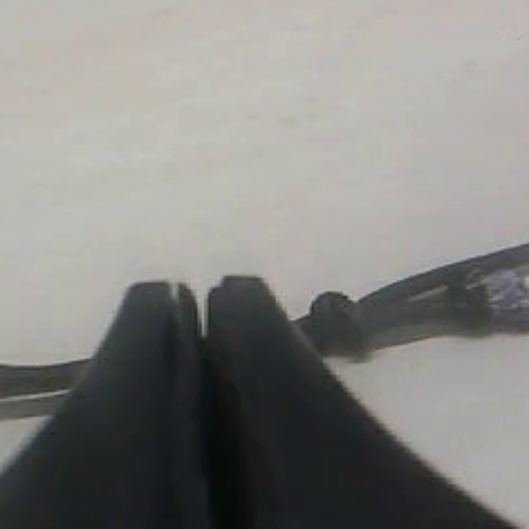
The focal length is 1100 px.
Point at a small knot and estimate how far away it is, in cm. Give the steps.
Pixel: (335, 323)
Edges: (336, 292), (336, 353)
Apparent size = 353 - 292 = 61 px
Physical size ≈ 2.1 cm
Distance from the camera = focal length × physical size / apparent size = 1100 × 2.1 / 61 = 37.9 cm
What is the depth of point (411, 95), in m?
0.480
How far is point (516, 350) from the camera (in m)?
0.352
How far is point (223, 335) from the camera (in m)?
0.100
